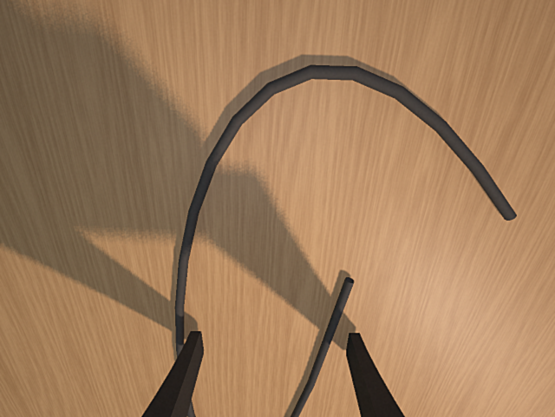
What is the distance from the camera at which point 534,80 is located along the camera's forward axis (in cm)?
8.3

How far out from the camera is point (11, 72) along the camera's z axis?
0.087 meters

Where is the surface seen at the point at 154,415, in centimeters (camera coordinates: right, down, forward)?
(-4.1, 6.9, 9.0)

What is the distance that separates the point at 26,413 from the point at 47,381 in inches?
1.47

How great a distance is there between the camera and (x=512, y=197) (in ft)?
0.321

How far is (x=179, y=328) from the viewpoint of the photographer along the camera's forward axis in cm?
12.4

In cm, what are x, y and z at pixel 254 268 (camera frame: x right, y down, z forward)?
(-1.0, 2.6, 11.4)

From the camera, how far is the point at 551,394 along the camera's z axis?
139 millimetres

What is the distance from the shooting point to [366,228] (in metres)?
0.105

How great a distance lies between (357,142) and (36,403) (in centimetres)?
22.5

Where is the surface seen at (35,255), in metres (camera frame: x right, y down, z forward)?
(-0.103, 0.020, 0.115)

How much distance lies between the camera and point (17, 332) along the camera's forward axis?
134mm

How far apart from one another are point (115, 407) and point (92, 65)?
0.586ft

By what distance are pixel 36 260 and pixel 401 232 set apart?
0.153 meters

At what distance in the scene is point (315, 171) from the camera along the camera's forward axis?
9.7 cm

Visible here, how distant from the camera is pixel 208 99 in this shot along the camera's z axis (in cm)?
8.8
